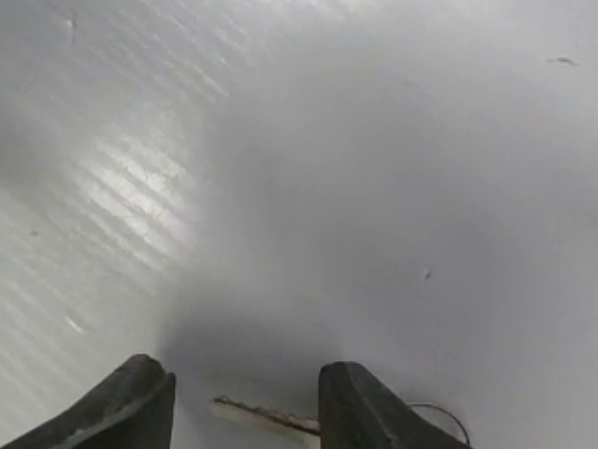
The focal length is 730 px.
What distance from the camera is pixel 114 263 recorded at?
0.494ft

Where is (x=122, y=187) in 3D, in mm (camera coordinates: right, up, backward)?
(-36, 7, -147)

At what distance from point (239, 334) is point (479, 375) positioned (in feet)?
0.167

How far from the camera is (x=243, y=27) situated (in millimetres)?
140

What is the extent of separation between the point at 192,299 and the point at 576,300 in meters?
0.078

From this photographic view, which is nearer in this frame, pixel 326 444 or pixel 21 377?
pixel 326 444

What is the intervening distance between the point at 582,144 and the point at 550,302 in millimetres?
32

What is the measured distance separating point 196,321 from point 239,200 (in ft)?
0.091

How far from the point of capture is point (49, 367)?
156mm

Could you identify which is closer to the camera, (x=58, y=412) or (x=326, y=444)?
(x=326, y=444)

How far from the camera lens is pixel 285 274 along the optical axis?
15.0 centimetres

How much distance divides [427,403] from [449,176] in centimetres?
4.8

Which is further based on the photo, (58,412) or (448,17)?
(58,412)

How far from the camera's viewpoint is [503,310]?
15.0cm

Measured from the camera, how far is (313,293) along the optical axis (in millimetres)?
150

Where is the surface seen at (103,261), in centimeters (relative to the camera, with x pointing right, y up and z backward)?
(-4.1, -0.8, -15.1)

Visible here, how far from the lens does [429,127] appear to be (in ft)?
0.468

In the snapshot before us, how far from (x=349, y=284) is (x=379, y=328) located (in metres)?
0.011

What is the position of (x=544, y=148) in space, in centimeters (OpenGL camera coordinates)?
(4.6, 1.4, -14.3)

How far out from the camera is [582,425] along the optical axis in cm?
15.5

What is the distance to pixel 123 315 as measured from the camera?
15.3cm
